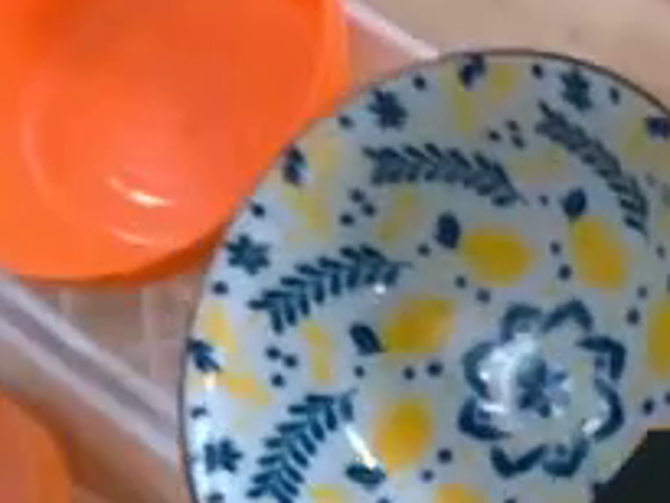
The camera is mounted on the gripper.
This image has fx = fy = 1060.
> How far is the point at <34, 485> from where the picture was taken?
45.8cm
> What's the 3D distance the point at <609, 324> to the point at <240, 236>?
7.7cm
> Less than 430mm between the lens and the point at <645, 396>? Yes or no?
yes
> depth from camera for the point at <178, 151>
31.3cm
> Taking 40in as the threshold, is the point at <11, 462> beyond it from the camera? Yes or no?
no
